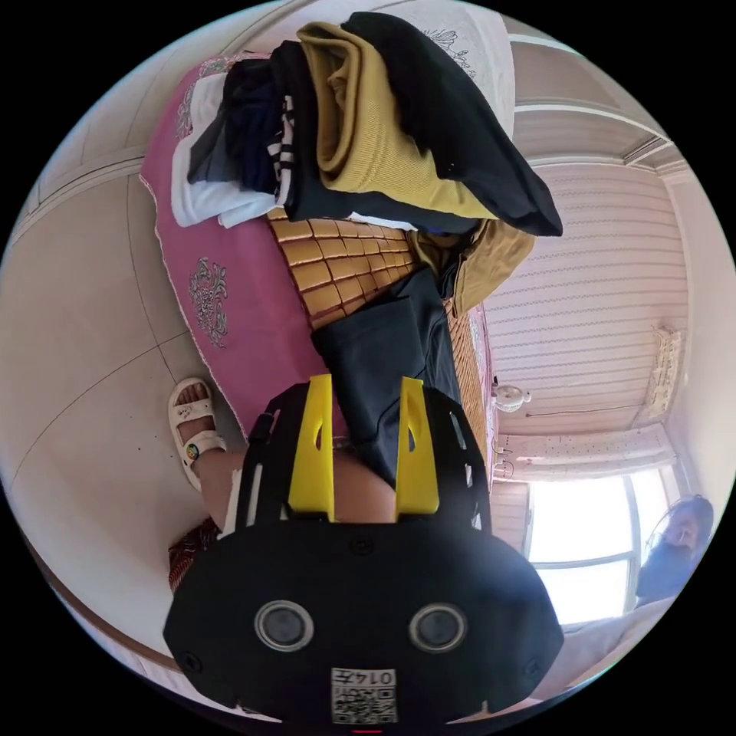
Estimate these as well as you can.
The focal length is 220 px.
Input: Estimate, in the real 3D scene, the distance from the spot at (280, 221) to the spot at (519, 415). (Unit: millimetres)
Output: That's roughly 2711 millimetres.
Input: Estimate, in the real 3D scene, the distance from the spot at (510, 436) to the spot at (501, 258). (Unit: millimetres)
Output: That's roughly 2496 millimetres.
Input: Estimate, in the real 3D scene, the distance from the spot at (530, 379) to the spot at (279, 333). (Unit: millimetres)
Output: That's roughly 2431 millimetres.
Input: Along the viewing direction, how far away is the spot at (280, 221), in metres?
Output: It's 0.160 metres away.
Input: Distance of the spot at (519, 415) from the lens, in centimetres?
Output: The camera is 211.0 centimetres from the spot at (519, 415).
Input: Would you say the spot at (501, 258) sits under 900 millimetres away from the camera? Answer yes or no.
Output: yes
